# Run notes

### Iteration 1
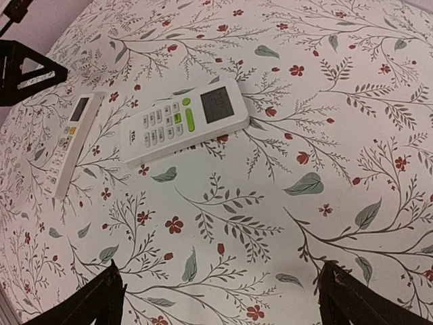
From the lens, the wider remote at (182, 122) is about 21.9cm away.
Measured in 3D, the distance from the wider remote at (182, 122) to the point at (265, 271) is 15.4cm.

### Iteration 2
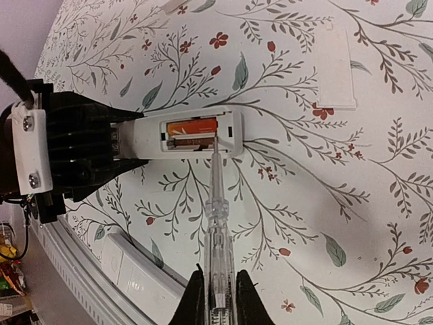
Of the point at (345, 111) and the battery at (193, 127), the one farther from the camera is the battery at (193, 127).
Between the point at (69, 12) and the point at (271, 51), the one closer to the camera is the point at (271, 51).

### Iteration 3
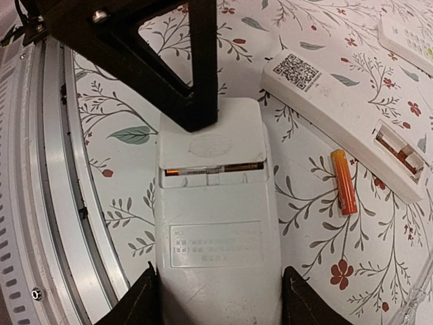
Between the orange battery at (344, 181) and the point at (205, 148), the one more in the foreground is the point at (205, 148).

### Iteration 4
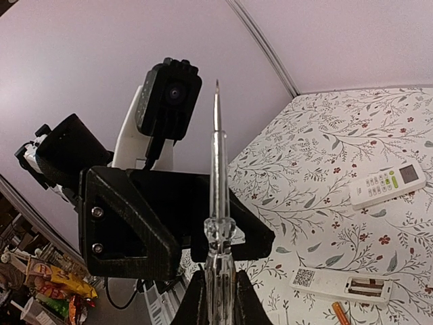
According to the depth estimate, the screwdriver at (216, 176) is 10.1cm from the camera.
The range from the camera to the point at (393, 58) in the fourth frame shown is 45.2cm.
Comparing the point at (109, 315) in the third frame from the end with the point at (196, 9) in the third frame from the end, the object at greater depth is the point at (109, 315) in the third frame from the end.

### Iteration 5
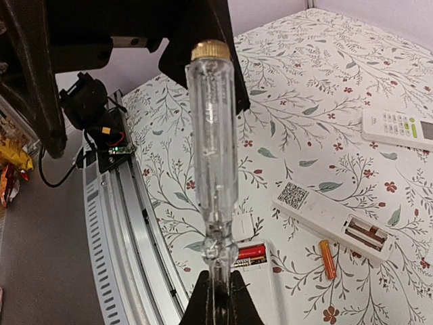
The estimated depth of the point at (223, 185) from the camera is 7.1cm.
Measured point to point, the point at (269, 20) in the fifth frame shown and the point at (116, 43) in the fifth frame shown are 71.2cm apart.

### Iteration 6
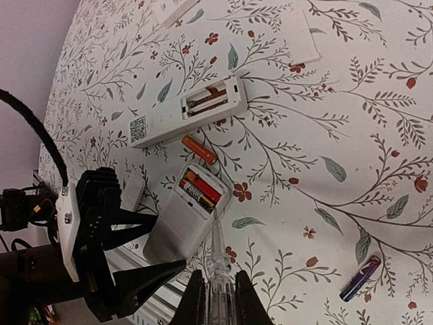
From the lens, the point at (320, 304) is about 16.0cm away.
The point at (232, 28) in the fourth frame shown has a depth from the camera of 76.5cm.
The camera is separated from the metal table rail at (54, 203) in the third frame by 14.1cm.
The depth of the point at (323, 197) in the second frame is 13.7cm.
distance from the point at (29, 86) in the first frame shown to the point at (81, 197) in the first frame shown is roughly 14.3cm
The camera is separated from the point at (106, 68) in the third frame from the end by 61.3cm.
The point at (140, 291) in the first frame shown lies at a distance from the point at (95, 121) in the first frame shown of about 22.2cm.
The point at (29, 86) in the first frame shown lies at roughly 18.1cm from the camera.
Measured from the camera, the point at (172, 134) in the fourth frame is 16.3cm away.
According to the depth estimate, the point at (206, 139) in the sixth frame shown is 22.9cm from the camera.
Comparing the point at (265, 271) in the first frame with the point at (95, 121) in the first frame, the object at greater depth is the point at (95, 121) in the first frame.
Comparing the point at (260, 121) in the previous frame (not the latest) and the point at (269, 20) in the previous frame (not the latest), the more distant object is the point at (269, 20) in the previous frame (not the latest).
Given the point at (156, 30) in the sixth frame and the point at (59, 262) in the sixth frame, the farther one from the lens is the point at (156, 30) in the sixth frame.
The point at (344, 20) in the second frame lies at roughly 13.0cm from the camera.
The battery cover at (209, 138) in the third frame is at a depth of 10.5cm.
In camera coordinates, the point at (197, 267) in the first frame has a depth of 18.4cm.
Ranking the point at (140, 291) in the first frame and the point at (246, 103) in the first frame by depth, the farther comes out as the point at (246, 103) in the first frame.
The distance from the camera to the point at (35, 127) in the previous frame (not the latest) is 6.1cm.
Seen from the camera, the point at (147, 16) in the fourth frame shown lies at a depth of 63.3cm.
